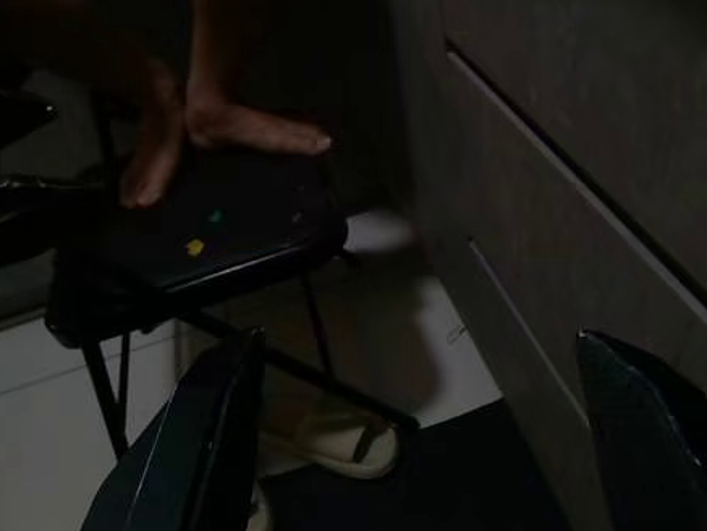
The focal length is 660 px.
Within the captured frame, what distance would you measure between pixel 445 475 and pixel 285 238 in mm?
395

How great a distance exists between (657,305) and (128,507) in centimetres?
36.6

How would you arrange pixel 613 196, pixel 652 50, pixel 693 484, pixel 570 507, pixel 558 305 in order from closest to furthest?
1. pixel 693 484
2. pixel 652 50
3. pixel 613 196
4. pixel 558 305
5. pixel 570 507

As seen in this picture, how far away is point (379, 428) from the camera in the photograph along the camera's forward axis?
3.086 feet

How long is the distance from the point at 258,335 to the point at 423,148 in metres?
0.79

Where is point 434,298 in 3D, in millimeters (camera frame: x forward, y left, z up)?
(1126, -141, -56)

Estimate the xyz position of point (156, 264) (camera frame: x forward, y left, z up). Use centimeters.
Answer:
(77.8, 23.3, 0.2)

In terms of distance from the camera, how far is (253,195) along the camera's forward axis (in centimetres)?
84.1

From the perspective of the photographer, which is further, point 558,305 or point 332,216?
point 332,216

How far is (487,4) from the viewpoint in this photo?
47.8 cm

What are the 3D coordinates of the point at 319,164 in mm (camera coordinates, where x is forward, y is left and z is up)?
(868, 44, 136)

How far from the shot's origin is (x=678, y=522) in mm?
78

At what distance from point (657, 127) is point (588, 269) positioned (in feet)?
0.53

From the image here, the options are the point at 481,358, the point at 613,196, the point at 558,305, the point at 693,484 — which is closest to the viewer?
the point at 693,484

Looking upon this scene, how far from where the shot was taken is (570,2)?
0.36m

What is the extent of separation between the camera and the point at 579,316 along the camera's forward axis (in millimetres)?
503

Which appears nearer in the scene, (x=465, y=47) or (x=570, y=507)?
(x=465, y=47)

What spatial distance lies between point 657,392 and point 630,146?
0.969 ft

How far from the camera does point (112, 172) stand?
3.098ft

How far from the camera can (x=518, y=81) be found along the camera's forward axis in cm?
47.2

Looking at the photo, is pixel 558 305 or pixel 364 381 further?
pixel 364 381

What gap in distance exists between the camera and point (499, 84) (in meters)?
0.51

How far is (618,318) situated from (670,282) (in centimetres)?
8.4
